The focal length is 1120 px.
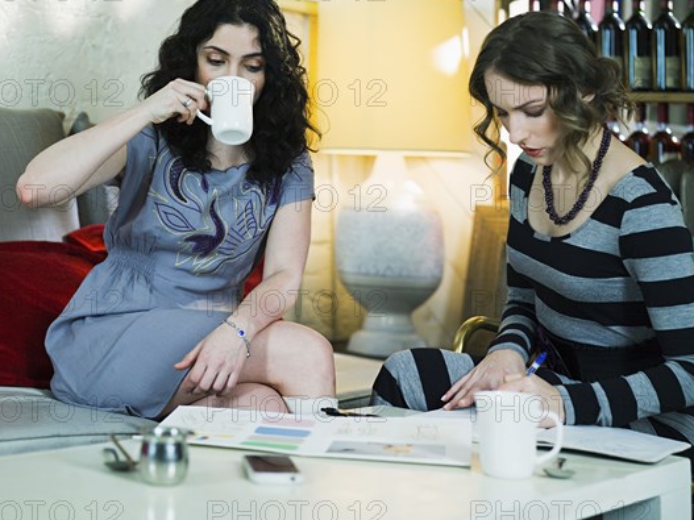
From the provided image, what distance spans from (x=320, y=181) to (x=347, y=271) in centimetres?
46

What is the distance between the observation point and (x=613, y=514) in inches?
56.6

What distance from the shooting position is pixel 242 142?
191 cm

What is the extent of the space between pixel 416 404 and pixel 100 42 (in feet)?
5.49

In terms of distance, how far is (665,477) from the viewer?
141 centimetres

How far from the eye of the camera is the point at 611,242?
70.5 inches

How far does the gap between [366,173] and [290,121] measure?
212 cm

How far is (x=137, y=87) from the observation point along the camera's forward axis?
3226 millimetres

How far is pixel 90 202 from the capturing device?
8.55 feet

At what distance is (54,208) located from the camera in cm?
246

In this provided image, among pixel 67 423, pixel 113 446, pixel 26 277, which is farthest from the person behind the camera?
pixel 26 277

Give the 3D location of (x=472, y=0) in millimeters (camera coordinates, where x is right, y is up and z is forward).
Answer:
(451, 935, 4042)

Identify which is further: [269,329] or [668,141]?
[668,141]

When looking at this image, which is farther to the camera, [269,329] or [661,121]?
[661,121]

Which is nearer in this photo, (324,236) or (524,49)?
(524,49)

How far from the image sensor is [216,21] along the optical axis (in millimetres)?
1983

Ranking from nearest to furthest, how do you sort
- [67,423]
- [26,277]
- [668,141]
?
[67,423] < [26,277] < [668,141]

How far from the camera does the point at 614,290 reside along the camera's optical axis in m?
1.82

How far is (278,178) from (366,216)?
5.69 ft

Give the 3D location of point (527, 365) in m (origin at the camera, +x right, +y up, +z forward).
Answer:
(0.31, -0.18, 1.94)

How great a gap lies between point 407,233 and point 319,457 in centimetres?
240

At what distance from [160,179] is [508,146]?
7.02 feet

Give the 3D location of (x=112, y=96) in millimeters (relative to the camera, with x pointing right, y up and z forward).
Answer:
(-656, 457, 3129)
